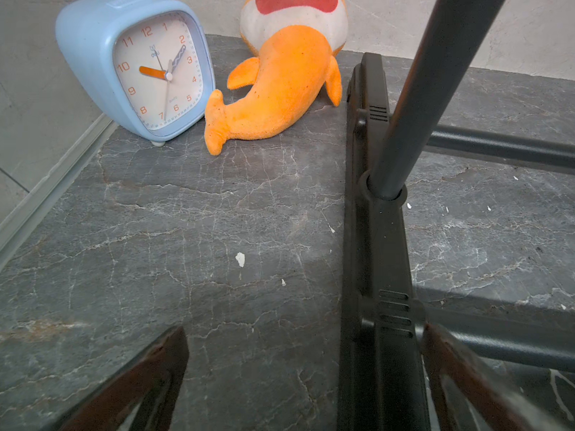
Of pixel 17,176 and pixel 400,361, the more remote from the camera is pixel 17,176.
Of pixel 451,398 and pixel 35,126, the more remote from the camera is pixel 35,126.
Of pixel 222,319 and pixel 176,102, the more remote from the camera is pixel 176,102.
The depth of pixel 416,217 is 7.5 inches.
